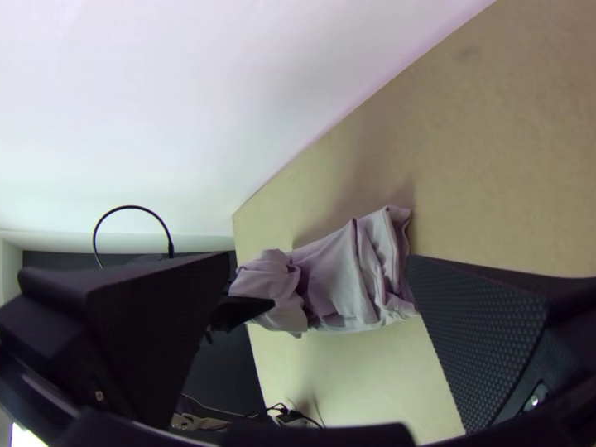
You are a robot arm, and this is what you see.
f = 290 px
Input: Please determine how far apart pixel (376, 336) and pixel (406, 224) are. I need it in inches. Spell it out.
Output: Eight inches.
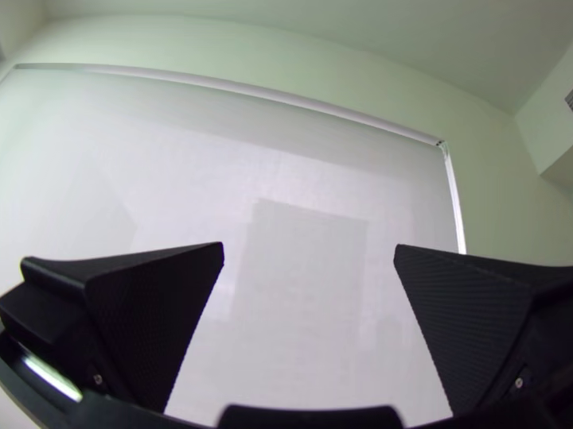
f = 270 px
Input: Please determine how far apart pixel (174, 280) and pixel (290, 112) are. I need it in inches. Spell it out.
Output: Twenty-seven inches.
